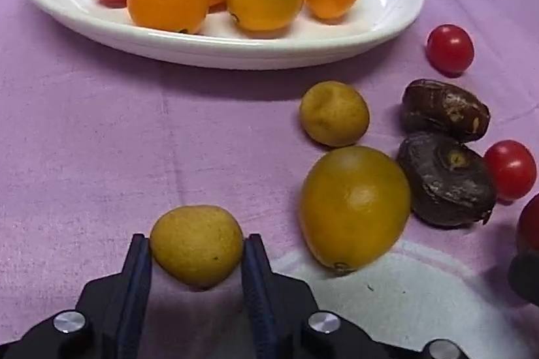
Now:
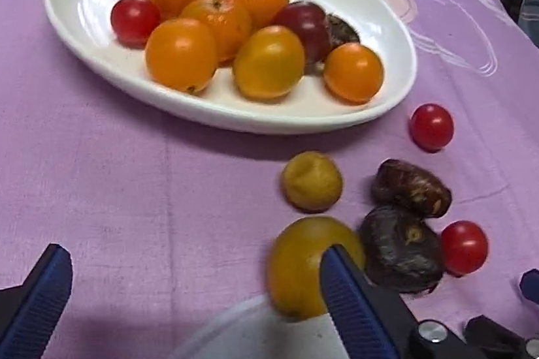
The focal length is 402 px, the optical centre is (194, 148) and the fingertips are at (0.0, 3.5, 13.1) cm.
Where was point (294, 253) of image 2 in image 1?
[330, 192]
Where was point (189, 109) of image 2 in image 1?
[186, 49]
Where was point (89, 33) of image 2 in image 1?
out of view
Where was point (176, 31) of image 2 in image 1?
out of view
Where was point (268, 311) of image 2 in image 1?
[308, 267]
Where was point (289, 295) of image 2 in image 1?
[331, 243]
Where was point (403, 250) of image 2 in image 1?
[449, 177]
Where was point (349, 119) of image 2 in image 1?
[363, 39]
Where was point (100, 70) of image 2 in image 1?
[83, 29]
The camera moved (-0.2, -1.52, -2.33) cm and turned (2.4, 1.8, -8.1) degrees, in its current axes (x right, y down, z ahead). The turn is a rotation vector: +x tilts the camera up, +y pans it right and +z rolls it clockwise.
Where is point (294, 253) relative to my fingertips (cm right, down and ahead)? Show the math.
Match in image 1: (330, 192)
Lens distortion: too large to triangulate
Depth by eye ≈ 13.9 cm
Right of the camera ≈ 3.6 cm
Down from the camera ≈ 3.8 cm
Offset = (right, down, depth) − fingertips = (3.6, 3.8, 13.9) − (0.0, 3.5, 13.1) = (3.6, 0.3, 0.8) cm
Between the fingers? maybe
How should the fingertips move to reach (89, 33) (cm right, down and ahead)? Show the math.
Match in image 1: out of view, so can't triangulate
Depth by eye ≈ 23.4 cm
Right of the camera ≈ -6.4 cm
Down from the camera ≈ -7.1 cm
Offset = (right, down, depth) − fingertips = (-6.4, -7.1, 23.4) − (0.0, 3.5, 13.1) = (-6.4, -10.6, 10.3) cm
Between the fingers? no
